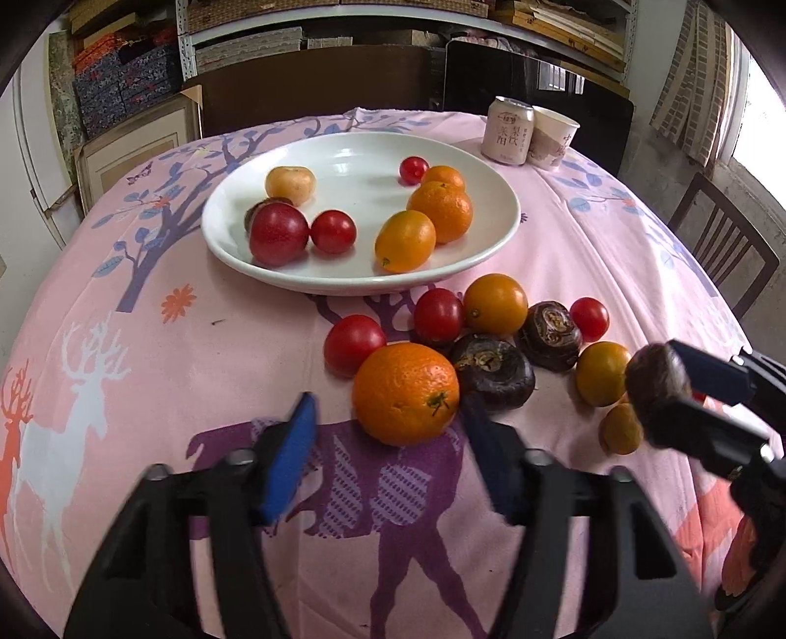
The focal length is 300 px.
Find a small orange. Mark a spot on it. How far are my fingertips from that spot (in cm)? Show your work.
Where the fingertips would meet: pixel (388, 402), depth ~ 13.1 cm
Small orange: pixel (405, 391), depth ~ 11.0 cm
Ahead = object depth - fingertip depth = 11.0 - 13.1 = -2.1 cm
Right of the fingertips ~ 0.6 cm
Down from the fingertips ~ -1.0 cm
Straight-line distance = sqrt(ahead**2 + right**2 + down**2) = sqrt((-2.1)**2 + 0.6**2 + (-1.0)**2) = 2.4 cm
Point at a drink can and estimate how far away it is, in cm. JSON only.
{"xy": [511, 118], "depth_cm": 29.2}
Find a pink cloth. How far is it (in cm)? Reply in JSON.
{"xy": [146, 347], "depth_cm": 15.5}
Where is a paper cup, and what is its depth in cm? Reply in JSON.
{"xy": [552, 134], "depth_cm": 30.1}
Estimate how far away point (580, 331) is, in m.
0.17
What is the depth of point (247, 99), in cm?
74.3
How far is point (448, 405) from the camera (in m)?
0.11
